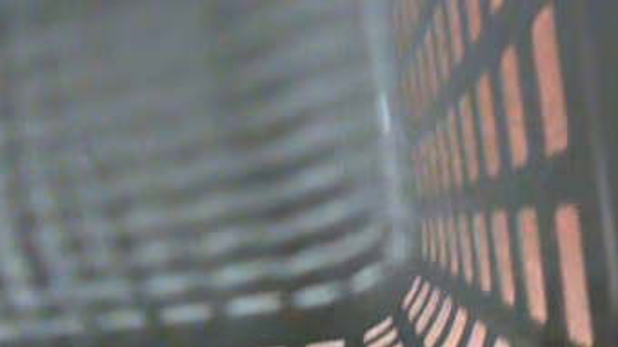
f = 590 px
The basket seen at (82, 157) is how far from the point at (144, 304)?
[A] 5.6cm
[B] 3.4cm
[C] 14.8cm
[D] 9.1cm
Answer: D
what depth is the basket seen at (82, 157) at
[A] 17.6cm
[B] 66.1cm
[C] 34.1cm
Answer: C
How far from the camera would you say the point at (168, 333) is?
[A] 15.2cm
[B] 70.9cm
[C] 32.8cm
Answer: C
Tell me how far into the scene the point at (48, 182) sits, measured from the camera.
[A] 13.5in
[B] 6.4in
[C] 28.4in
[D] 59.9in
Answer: A
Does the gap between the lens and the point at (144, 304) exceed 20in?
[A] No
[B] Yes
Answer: A
